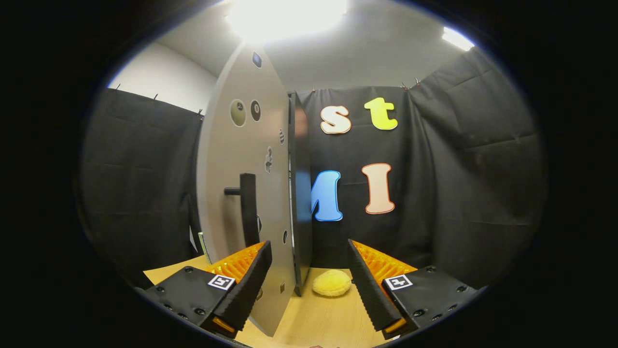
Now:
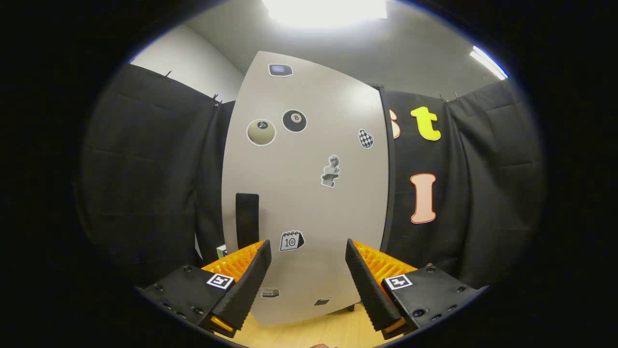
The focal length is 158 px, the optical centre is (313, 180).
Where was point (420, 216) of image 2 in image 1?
[376, 206]
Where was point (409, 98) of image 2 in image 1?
[364, 92]
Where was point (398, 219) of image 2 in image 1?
[352, 211]
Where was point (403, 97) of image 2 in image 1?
[357, 91]
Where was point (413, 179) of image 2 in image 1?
[365, 169]
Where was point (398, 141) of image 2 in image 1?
[348, 135]
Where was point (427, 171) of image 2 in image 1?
[381, 161]
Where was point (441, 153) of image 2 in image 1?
[399, 141]
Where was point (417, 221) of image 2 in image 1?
[372, 211]
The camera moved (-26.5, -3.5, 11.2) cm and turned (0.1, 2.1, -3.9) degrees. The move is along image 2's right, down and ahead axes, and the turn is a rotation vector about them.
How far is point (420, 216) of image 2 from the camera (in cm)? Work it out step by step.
Same point in image 1: (376, 206)
Lens distortion: too large to triangulate
Depth by eye: about 65.7 cm
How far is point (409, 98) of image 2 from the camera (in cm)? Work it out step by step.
Same point in image 1: (364, 92)
Lens distortion: too large to triangulate
Depth by eye: about 73.3 cm
